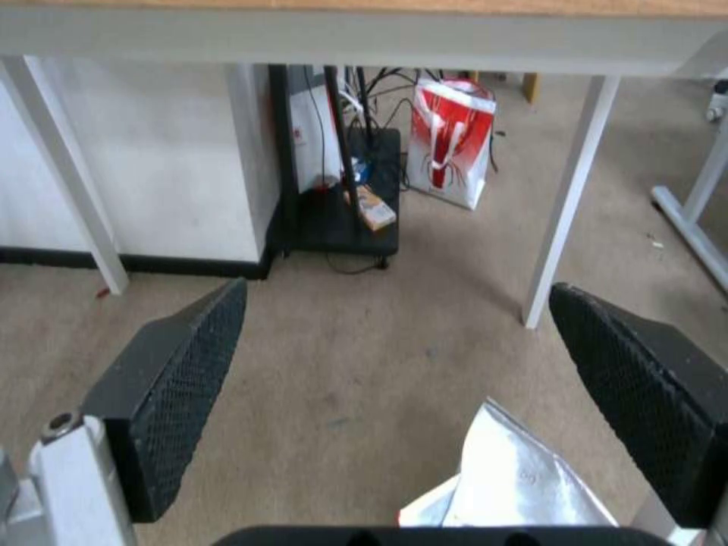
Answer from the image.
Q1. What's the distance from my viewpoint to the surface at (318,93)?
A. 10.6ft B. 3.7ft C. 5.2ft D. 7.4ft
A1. B

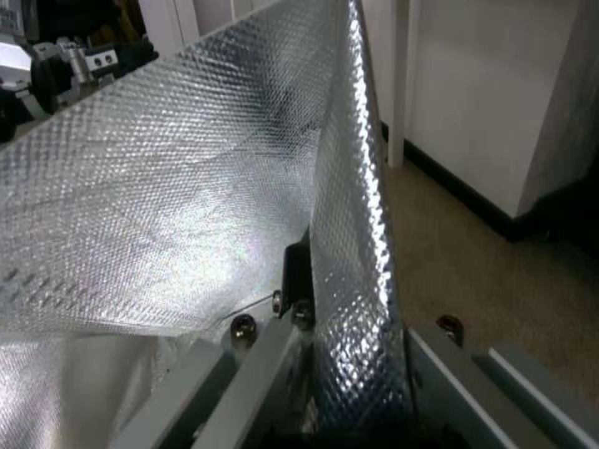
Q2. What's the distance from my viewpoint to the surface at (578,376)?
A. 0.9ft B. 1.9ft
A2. B

